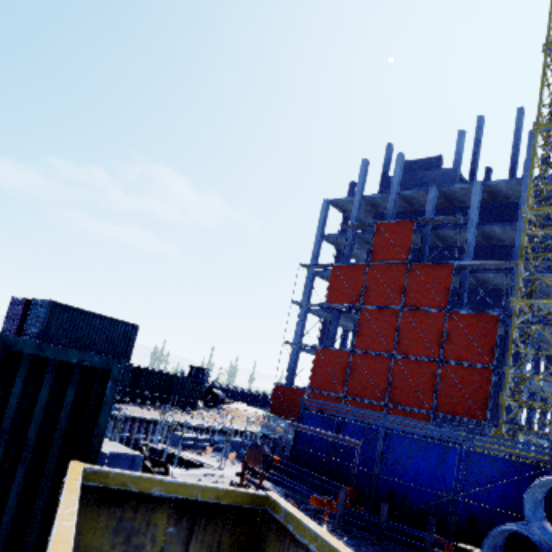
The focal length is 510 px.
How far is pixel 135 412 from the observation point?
29649 millimetres

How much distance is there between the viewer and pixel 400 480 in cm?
1238

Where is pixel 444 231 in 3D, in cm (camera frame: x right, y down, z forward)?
(1475, -378, 4496)

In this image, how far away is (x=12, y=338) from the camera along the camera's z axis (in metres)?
4.85

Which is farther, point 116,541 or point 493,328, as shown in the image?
point 493,328

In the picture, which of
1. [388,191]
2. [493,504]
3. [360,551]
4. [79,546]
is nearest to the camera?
[79,546]

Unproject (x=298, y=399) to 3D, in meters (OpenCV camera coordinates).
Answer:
(2.06, 11.37, 46.30)

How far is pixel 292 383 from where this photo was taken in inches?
1974

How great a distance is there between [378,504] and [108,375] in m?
9.60

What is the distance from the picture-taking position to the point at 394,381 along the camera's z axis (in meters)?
40.8

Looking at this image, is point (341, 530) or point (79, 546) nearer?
point (79, 546)

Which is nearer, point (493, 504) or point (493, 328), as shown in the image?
point (493, 504)

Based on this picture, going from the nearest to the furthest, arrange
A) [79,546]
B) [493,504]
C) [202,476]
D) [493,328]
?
1. [79,546]
2. [493,504]
3. [202,476]
4. [493,328]

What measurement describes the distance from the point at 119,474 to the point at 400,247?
42145 mm

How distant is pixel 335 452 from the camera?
47.6 feet

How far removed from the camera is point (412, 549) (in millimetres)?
10244

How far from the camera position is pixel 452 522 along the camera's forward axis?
10.8m

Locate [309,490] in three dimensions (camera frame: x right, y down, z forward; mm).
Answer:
(895, 5712, 13346)

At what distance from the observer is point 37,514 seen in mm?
4923

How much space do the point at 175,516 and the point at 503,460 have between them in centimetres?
913

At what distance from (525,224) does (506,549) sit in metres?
20.2

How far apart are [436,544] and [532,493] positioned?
216 centimetres

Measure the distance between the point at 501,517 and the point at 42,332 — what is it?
84.1 feet
